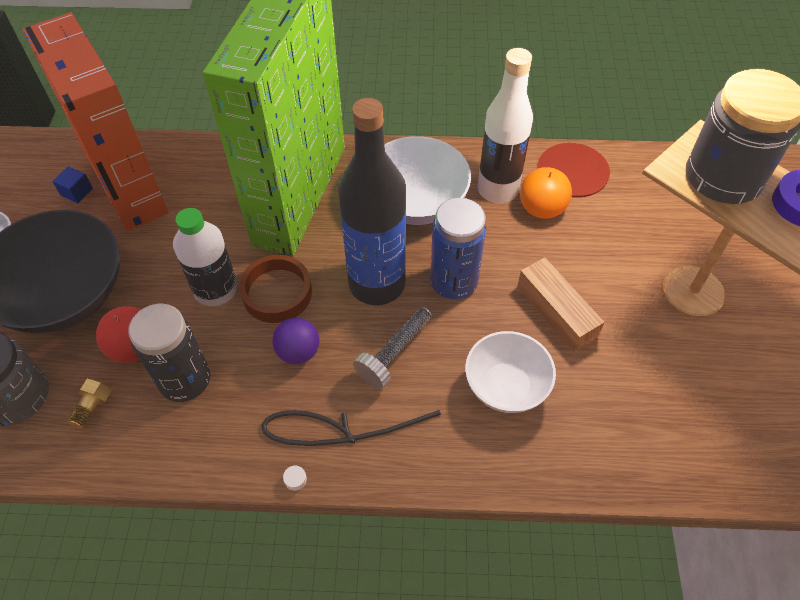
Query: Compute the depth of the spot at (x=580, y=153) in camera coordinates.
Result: ~110.6 centimeters
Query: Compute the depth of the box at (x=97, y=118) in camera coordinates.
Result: ~87.7 centimeters
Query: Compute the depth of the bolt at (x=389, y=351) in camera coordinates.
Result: ~89.2 centimeters
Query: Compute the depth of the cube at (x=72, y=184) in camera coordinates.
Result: ~103.9 centimeters
